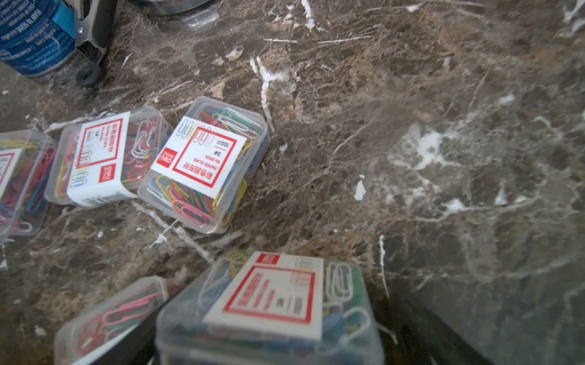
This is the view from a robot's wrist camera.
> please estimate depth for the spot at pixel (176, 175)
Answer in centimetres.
11.4
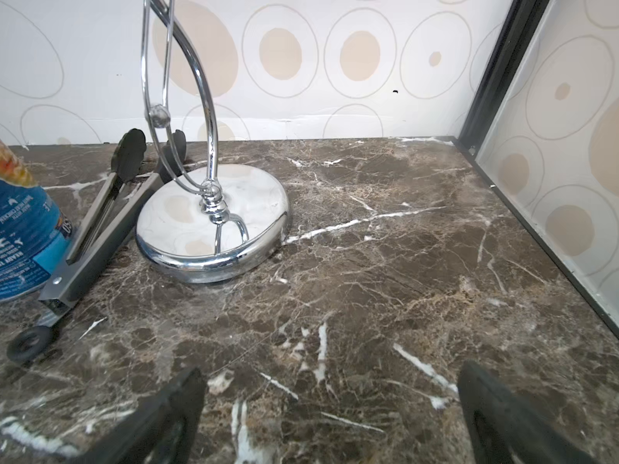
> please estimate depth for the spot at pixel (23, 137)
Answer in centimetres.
42.3
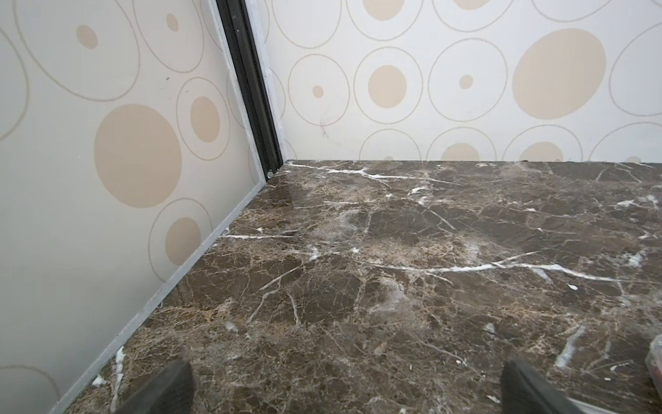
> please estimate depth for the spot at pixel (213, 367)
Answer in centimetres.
24.0
